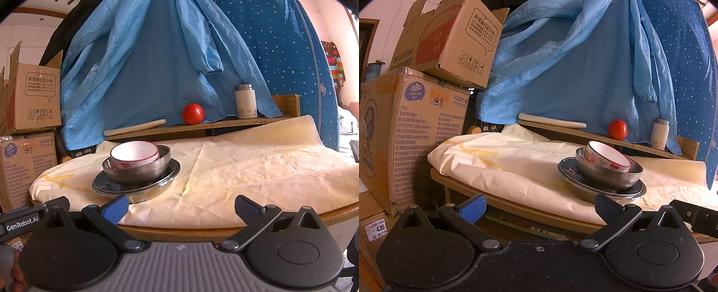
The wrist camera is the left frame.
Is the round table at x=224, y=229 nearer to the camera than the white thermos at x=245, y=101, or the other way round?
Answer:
The round table.
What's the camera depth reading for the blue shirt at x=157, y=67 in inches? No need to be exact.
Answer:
21 inches.
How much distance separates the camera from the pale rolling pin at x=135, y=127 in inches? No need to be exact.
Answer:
22 inches.
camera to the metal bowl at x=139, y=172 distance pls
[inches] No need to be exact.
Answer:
10 inches.
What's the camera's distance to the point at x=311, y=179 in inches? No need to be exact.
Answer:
7 inches.
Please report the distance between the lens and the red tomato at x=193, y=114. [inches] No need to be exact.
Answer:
19 inches.
